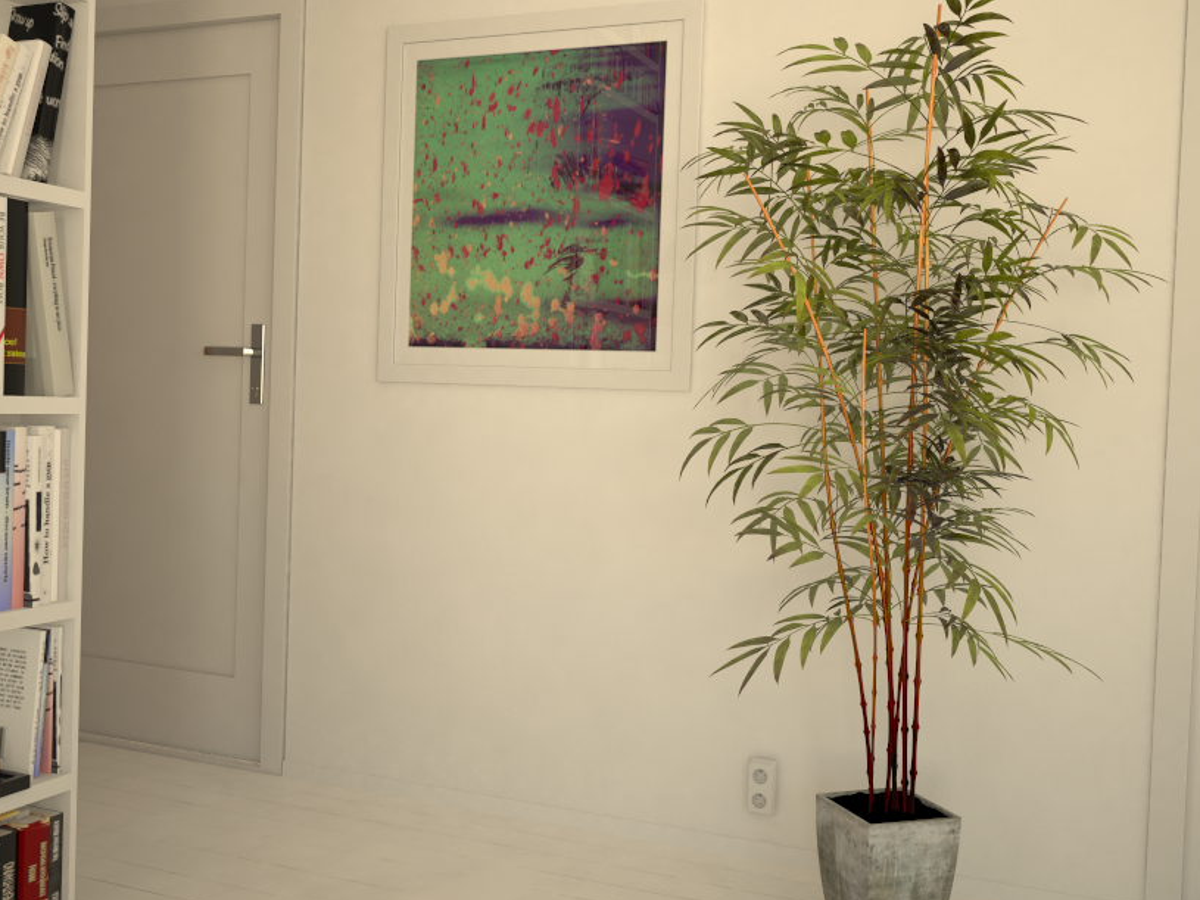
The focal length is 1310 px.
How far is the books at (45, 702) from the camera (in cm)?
228.8
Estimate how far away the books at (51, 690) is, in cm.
231.8
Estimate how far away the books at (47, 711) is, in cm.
231.6
